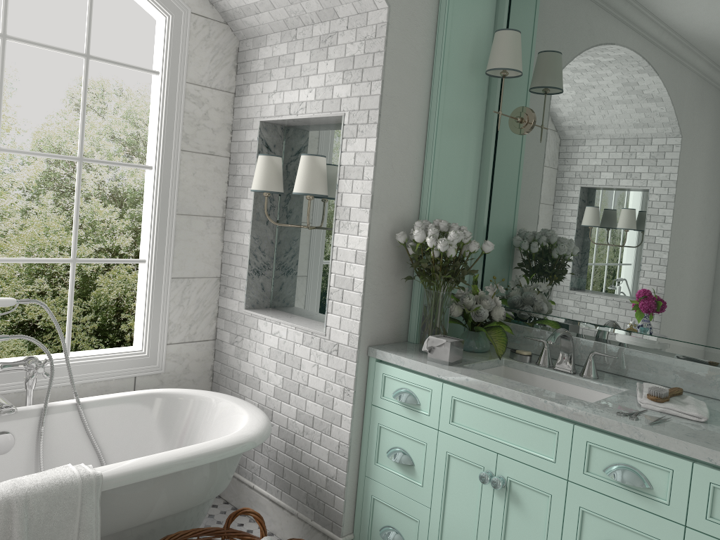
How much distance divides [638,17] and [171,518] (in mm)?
3019

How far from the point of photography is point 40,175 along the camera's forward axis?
7769mm

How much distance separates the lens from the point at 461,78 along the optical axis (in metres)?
3.24

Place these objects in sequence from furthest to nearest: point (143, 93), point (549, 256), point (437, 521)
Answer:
1. point (143, 93)
2. point (549, 256)
3. point (437, 521)

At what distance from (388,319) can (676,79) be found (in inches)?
67.1

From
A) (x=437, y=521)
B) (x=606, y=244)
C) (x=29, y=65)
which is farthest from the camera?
(x=29, y=65)

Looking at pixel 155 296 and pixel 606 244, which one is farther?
pixel 155 296

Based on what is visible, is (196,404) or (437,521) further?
(196,404)

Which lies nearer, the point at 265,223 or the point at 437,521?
the point at 437,521

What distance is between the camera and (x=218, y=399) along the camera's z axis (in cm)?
324

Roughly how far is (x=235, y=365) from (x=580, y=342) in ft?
6.34

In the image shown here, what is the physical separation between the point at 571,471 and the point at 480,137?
181 cm

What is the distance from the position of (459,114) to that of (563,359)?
133 cm

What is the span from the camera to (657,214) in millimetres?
2787

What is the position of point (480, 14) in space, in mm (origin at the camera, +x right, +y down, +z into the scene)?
(638, -1214, 3296)

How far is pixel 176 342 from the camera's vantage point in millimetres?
3630

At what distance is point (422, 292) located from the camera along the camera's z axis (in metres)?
3.18

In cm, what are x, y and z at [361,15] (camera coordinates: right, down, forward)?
(1, -110, 300)

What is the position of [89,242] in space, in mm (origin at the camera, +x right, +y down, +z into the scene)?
(-3595, -21, 8285)

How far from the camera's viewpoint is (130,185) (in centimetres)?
860

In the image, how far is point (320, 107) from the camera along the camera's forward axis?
319 centimetres

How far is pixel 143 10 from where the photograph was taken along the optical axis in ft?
27.8

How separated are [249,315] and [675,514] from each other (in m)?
2.33
